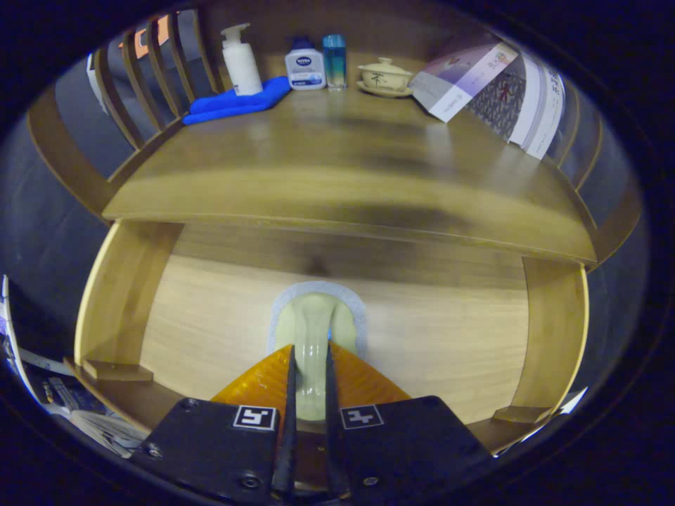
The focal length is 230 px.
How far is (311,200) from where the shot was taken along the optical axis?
5.31 inches

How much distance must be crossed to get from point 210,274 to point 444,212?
23.0cm

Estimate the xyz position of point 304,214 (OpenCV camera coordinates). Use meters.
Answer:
(-0.019, -0.026, 0.129)

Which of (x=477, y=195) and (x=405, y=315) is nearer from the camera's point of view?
(x=477, y=195)

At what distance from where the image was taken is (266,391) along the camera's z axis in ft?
0.244

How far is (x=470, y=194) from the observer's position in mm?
142

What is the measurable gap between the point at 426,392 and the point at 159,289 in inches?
12.48

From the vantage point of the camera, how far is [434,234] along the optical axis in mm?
123

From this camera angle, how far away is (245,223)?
0.437 ft

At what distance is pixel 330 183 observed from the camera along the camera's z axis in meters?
0.143

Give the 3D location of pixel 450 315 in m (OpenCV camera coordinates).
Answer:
(0.115, 0.071, 0.199)

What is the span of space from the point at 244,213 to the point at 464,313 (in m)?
0.225

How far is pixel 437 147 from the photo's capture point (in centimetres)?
17.2

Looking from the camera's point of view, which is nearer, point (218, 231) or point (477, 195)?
point (477, 195)

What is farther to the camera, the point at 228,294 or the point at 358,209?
the point at 228,294

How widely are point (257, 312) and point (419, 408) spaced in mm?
180

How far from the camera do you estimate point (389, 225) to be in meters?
0.125
